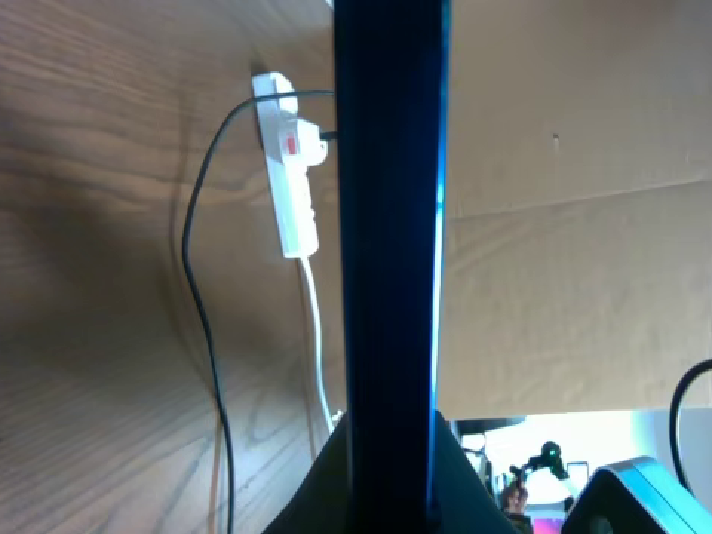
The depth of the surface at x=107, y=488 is 300 millimetres.
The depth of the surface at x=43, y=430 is 266 millimetres.
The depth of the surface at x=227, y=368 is 435 millimetres.
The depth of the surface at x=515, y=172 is 881 millimetres.
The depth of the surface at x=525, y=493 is 1952 millimetres.
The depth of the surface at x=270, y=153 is 551 millimetres.
